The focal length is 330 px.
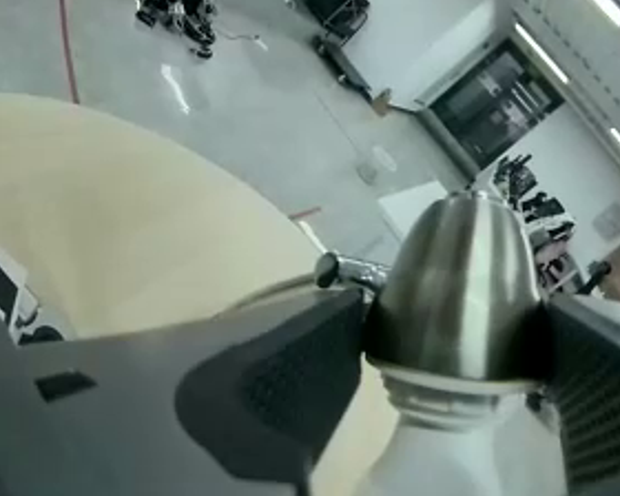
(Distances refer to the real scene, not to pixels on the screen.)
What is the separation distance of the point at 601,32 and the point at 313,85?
11.024ft

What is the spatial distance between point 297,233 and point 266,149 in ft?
5.302

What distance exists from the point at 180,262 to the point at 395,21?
15.130ft

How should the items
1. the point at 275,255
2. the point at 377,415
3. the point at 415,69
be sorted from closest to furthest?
the point at 377,415 < the point at 275,255 < the point at 415,69

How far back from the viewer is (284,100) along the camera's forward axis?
280.6 centimetres

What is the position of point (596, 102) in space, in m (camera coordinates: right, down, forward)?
(3.994, -1.892, 3.197)

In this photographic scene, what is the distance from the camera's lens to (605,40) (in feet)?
6.929

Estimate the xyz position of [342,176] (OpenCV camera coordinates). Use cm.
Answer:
(24.5, -57.9, 277.2)

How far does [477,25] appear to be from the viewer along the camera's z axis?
3.512 metres

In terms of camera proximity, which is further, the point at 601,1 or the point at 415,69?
the point at 415,69

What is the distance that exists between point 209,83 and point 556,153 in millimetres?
4846

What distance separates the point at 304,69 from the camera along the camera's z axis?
345.3 centimetres

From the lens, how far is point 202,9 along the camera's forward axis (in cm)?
234.2

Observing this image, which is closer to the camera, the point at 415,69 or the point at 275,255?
the point at 275,255

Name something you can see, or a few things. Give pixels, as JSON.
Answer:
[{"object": "white bulb", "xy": [432, 490]}, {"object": "brushed-metal shade", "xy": [457, 284]}]

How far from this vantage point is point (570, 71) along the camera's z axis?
323.8 cm

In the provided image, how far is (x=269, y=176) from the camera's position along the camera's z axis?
2150 mm

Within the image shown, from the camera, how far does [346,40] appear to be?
4.329 metres
